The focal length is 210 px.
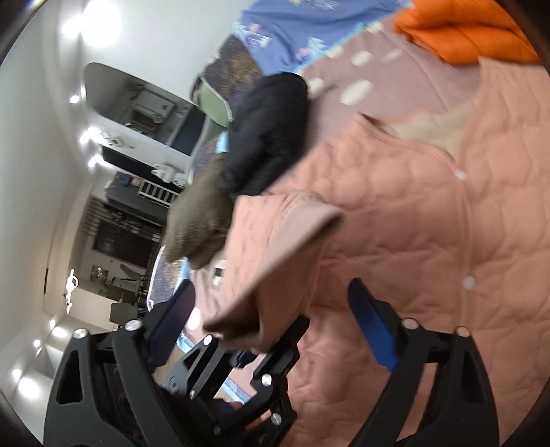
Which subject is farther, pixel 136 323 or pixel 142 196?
pixel 142 196

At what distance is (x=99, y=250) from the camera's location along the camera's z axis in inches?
130.44

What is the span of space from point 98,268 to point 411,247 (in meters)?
4.996

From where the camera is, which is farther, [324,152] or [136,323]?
[324,152]

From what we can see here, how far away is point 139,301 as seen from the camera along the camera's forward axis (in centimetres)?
367.7

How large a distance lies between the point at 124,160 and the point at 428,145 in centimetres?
400.8

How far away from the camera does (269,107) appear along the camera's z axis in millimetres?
395

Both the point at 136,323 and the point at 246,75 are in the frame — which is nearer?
the point at 136,323

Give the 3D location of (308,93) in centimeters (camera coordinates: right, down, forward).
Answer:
(8.9, -32.0, 44.0)

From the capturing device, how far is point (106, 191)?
3191 millimetres

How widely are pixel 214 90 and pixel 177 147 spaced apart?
1866mm

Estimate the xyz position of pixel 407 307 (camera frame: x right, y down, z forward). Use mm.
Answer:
(128, 79, 158)

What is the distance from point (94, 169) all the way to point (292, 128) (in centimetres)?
448.0

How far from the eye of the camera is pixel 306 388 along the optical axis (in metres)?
0.194

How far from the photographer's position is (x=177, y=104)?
10.303 feet

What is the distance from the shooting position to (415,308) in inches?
5.95

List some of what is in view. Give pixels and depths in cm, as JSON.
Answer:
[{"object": "garment", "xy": [429, 241], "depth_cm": 16.1}]

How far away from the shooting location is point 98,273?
129.14 inches
